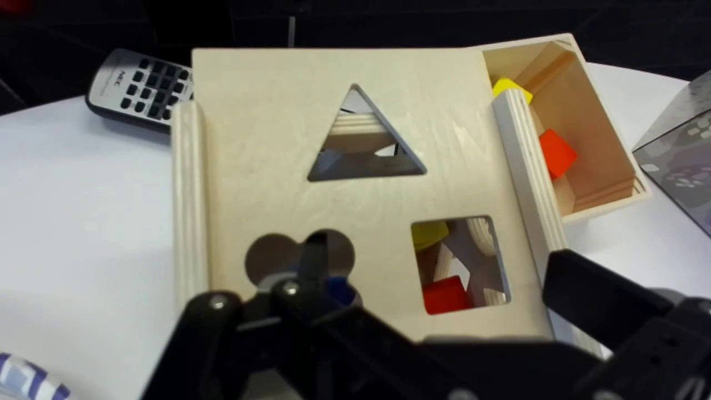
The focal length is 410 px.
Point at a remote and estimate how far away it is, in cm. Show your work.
Location: (141, 84)
Endpoints: (131, 123), (150, 56)
Span in the image = √((150 - 131)² + (123 - 56)²) = 70 px
Physical span ≈ 4.9 cm
Distance from the camera = focal length · physical span / span in the image = 410 · 4.9 / 70 = 28.7 cm
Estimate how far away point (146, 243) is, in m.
0.258
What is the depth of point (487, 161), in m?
0.168
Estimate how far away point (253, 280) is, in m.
0.142
